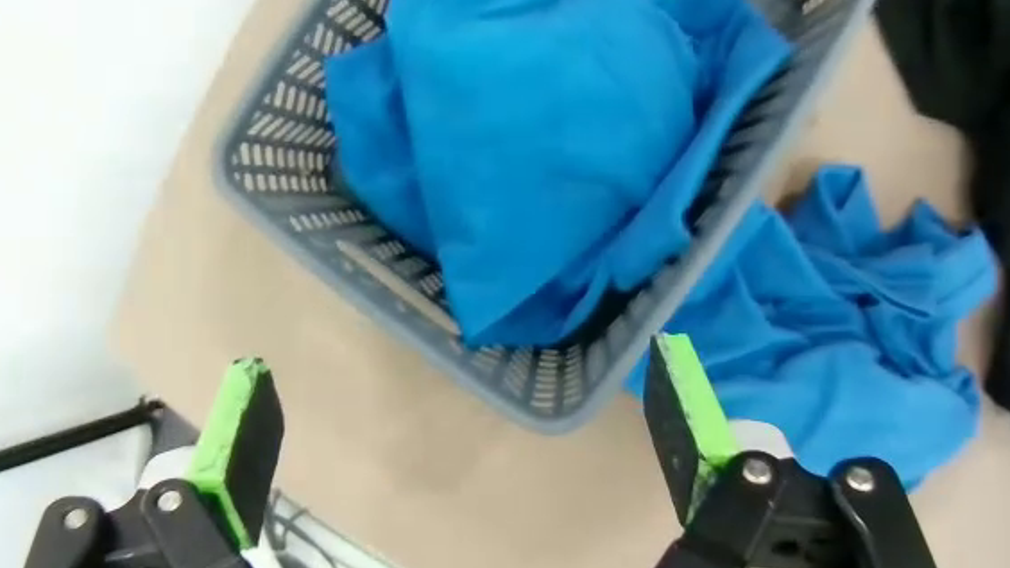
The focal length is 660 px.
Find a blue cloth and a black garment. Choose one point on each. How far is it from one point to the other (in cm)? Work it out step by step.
Blue cloth: at (536, 117), depth ≈ 30.3 cm
Black garment: at (969, 45), depth ≈ 32.9 cm
Offset across the image ≈ 29.9 cm
Depth offset = 32.9 − 30.3 = 2.6 cm
Straight-line distance = √(offset across the image² + depth offset²) = √(29.9² + 2.6²) = 30.0 cm
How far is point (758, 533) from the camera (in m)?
0.079
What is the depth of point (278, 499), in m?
0.588
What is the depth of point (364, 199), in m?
0.362
